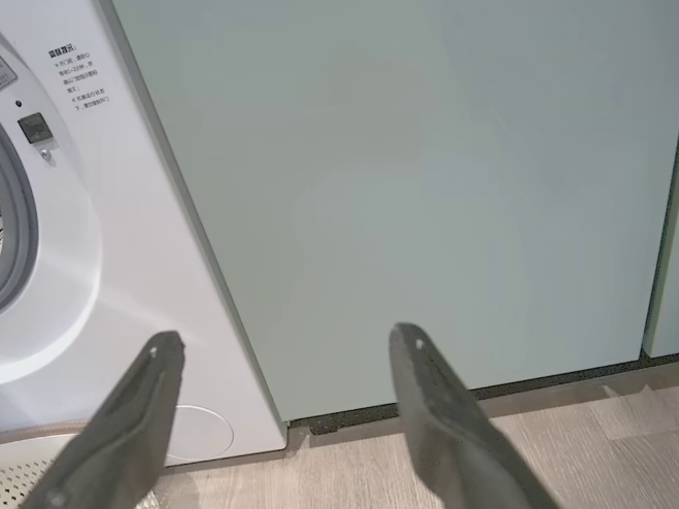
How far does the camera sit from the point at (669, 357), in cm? around 60.3 cm
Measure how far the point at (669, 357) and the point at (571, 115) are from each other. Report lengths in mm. around 345 mm
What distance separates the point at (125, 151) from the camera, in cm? around 40.4 cm
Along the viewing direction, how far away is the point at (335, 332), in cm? around 52.9 cm
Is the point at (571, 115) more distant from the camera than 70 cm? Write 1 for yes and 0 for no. 0
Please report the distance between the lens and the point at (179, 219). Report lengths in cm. around 44.2 cm
